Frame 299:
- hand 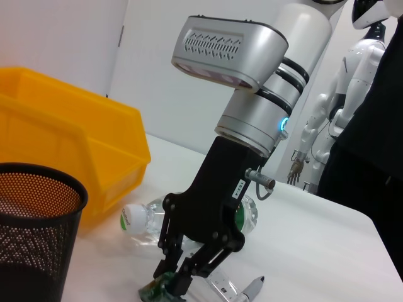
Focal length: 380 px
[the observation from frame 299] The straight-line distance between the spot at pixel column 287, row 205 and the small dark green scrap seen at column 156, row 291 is 39.5 cm.
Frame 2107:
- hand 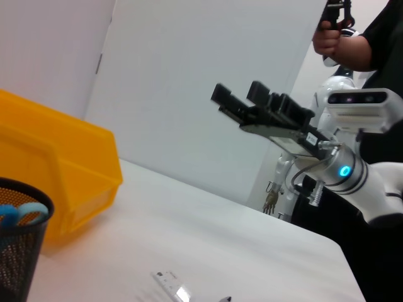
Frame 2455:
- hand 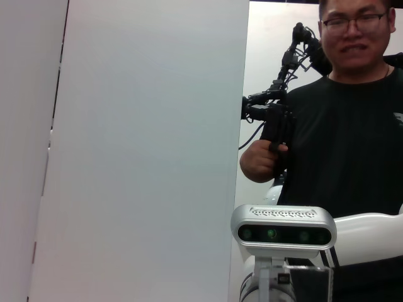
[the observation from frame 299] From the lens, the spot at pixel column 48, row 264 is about 27.5 cm away.
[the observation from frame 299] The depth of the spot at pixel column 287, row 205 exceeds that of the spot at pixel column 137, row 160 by 16.6 cm.
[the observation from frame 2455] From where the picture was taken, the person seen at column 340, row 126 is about 90.9 cm away.
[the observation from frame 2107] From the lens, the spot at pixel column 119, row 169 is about 52.8 cm away.
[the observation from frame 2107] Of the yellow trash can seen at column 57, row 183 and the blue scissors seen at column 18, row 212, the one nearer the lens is the blue scissors.
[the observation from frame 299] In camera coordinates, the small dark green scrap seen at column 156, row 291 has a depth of 33.7 cm.
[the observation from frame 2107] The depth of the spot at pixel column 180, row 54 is 79.8 cm.
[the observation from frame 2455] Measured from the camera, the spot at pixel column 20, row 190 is 72.2 cm away.
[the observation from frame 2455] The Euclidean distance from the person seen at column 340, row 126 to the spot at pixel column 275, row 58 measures 221.7 cm.
